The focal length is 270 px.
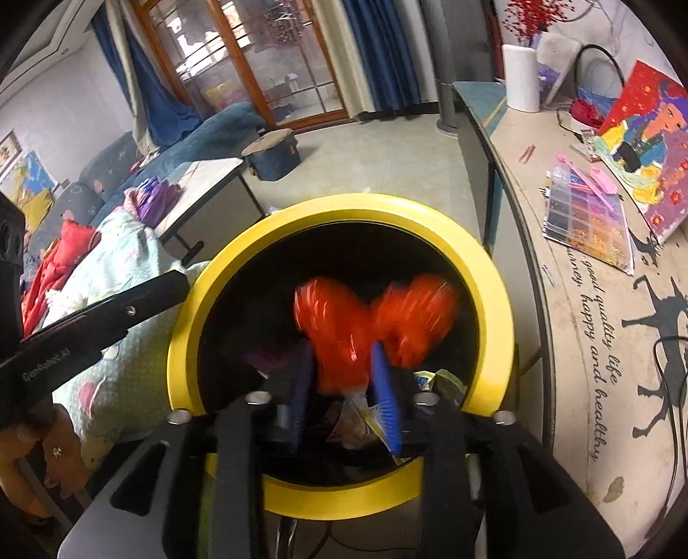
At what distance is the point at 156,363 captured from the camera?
18.0cm

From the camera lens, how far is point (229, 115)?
1645mm

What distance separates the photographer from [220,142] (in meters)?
1.562

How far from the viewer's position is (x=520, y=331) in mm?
292

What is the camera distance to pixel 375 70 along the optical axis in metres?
1.306

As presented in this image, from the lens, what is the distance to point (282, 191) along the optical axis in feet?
4.552

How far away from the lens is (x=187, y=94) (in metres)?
1.812

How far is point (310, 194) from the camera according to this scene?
128.0cm

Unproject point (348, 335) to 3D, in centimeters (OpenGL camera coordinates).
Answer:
(0.2, -2.9, -13.4)

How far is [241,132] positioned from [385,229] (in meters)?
2.074

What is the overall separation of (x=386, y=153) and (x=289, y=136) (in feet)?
1.909

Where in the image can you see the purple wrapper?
(266,357)

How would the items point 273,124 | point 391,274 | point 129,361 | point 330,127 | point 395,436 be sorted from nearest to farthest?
1. point 395,436
2. point 129,361
3. point 391,274
4. point 330,127
5. point 273,124

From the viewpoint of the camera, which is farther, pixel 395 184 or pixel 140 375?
pixel 395 184

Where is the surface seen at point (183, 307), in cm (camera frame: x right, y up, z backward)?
(-14.9, -2.6, -21.4)

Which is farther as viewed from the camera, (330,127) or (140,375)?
(330,127)

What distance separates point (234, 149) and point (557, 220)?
202.9 cm

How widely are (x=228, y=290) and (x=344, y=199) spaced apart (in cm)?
14.6

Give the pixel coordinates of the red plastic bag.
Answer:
(378, 317)
